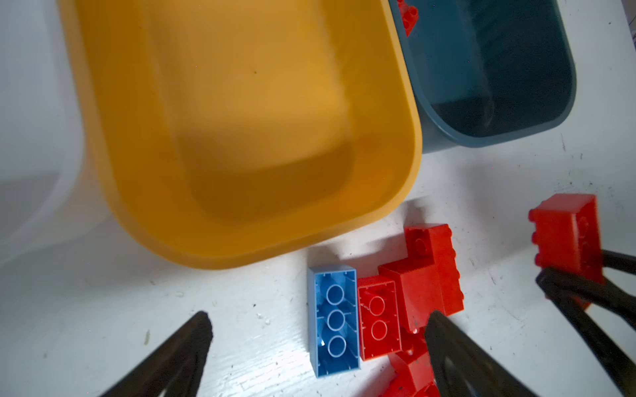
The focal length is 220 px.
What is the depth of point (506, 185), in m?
0.24
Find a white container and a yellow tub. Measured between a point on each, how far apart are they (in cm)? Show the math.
White container: at (51, 201), depth ≈ 8.7 cm
Yellow tub: at (250, 112), depth ≈ 17.2 cm
Offset across the image ≈ 8.1 cm
Depth offset = 17.2 - 8.7 = 8.5 cm
Straight-line distance = √(offset across the image² + depth offset²) = √(8.1² + 8.5²) = 11.7 cm
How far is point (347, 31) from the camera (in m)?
0.17
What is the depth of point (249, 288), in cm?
16.4
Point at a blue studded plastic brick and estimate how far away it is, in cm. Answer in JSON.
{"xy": [332, 284], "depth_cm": 15.7}
